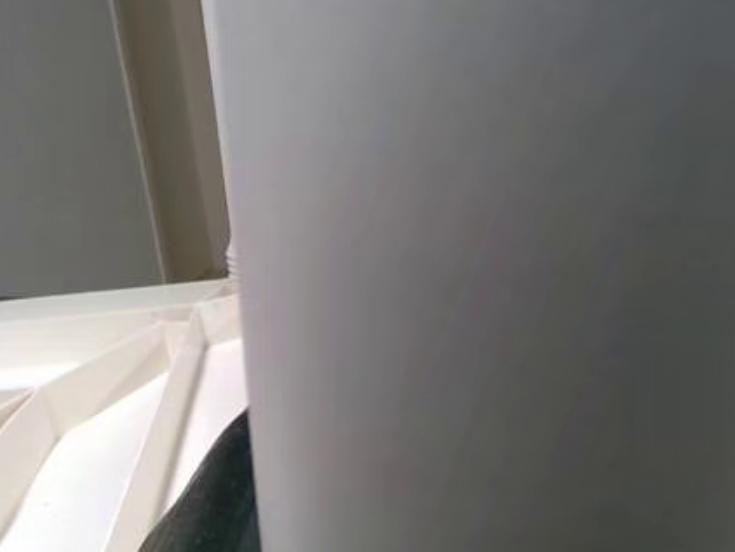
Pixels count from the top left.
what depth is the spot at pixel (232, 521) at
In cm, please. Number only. 6.5
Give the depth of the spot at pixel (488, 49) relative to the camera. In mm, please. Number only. 45
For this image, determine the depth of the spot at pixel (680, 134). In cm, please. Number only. 4.5
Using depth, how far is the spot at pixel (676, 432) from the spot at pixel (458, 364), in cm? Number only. 1.7
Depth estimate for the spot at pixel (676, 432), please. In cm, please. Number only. 5.1
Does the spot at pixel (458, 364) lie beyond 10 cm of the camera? no
